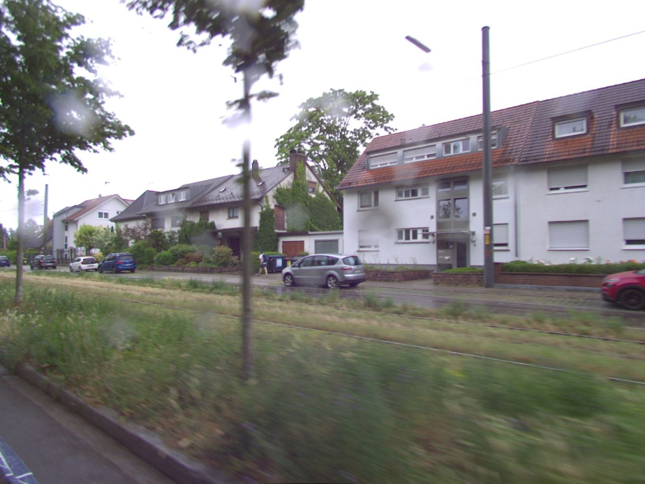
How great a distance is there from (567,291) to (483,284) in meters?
3.27

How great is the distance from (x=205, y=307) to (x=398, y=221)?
1762cm

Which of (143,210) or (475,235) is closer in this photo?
(475,235)

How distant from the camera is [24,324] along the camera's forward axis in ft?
22.2

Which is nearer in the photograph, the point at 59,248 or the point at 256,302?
the point at 256,302

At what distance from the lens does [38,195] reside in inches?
344

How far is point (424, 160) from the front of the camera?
88.8ft

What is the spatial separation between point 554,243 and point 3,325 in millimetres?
22794

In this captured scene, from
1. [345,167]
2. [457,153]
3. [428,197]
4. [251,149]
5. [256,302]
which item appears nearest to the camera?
[251,149]

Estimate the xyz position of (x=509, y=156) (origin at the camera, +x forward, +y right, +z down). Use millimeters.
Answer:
(22688, 10393, -4625)

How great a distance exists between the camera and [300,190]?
3801 centimetres

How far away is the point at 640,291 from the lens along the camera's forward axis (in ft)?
39.2

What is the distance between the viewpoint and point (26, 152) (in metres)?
8.72

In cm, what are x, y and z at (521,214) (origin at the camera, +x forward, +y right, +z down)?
(2214, 1079, -144)

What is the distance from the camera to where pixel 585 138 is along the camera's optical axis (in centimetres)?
2088

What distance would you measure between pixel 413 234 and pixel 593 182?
10021 mm

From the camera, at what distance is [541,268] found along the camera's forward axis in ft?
56.9

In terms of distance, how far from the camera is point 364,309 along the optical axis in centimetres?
1162

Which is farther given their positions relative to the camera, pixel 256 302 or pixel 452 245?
pixel 452 245

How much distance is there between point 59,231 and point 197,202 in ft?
115

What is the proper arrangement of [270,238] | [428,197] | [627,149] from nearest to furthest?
1. [627,149]
2. [428,197]
3. [270,238]

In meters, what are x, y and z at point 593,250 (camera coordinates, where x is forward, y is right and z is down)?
(20.06, 13.22, 0.40)

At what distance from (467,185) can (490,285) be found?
13.1 m
